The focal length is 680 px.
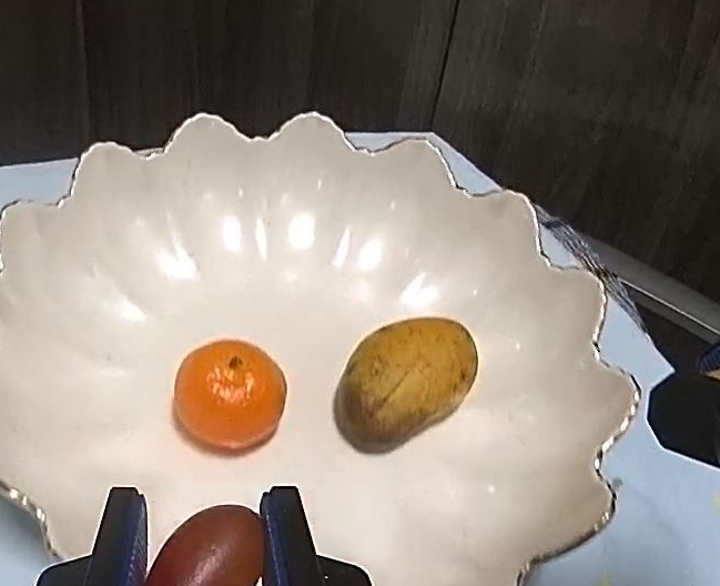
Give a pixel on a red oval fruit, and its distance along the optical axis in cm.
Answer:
(199, 579), 10.0 cm

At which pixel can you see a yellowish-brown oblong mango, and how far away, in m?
[409,381], 0.290 m

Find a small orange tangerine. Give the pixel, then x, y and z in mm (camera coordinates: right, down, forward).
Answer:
(231,392), at (-51, 39, 265)

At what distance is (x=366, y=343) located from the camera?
30.3 centimetres

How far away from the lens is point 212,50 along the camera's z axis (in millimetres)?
598

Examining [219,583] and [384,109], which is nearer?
[219,583]

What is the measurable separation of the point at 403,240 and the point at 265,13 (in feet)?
0.98

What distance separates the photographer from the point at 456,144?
557 mm

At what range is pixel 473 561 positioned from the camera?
24.6cm

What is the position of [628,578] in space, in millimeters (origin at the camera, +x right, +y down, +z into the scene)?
(129, 125, 277)

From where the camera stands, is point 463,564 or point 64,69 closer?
point 463,564

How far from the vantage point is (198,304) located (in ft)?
1.12

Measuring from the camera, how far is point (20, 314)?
0.864 ft

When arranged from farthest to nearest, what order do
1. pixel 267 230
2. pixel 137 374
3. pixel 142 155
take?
pixel 267 230 → pixel 142 155 → pixel 137 374

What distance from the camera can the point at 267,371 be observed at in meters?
0.28

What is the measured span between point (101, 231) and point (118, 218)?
12mm

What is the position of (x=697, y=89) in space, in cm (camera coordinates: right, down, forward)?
(25.3, -14.7, 44.1)

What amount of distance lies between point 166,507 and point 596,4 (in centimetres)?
42.7

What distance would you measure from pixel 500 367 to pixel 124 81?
1.704ft

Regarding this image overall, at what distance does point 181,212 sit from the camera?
13.64 inches
